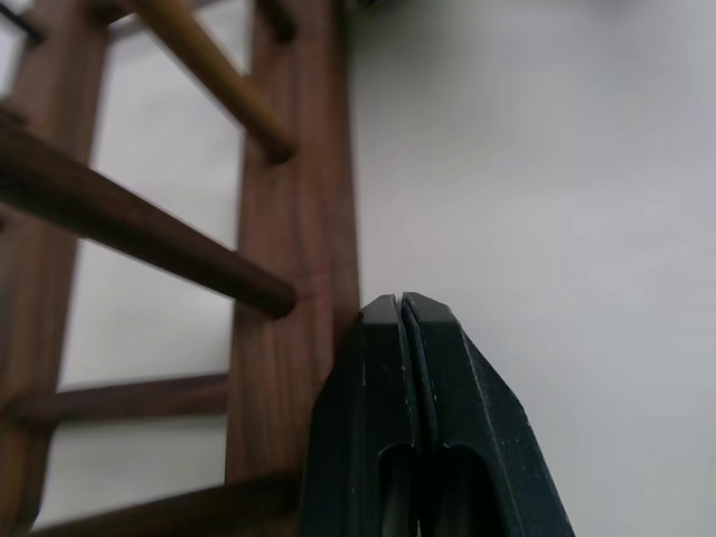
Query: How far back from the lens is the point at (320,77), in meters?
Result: 0.106 m
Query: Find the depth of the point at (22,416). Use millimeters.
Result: 114 mm
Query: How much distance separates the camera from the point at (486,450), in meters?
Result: 0.056 m
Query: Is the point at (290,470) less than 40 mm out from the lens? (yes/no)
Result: no
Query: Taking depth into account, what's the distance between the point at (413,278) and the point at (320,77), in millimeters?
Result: 54 mm
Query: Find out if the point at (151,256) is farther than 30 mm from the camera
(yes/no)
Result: yes
